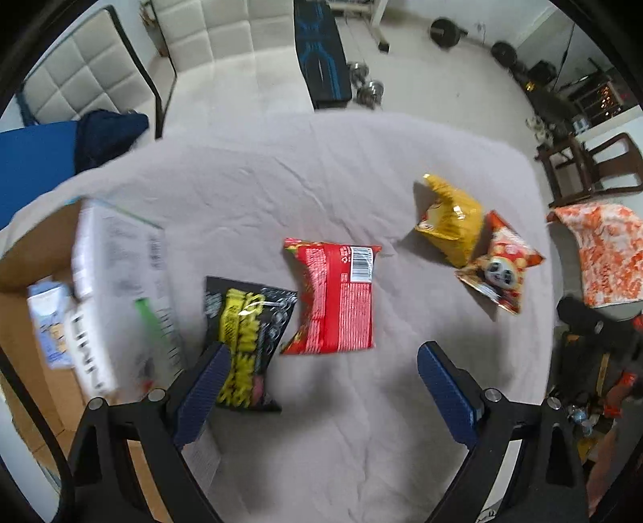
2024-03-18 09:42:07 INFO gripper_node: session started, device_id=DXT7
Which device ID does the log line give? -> The log line gives the device ID as DXT7.
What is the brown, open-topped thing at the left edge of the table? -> A cardboard box
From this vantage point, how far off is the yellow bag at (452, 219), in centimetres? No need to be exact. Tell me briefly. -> 19 cm from the camera.
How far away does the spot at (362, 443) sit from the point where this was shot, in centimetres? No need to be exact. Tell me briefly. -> Depth: 21 cm.
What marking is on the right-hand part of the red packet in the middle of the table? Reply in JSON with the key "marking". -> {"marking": "barcode"}
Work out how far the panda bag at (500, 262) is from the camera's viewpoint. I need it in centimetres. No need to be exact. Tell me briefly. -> Roughly 19 cm.
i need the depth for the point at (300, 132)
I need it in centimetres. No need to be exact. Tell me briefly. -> About 20 cm.
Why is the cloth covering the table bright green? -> The cloth covering the table isn't green; it is a pale greyish white.
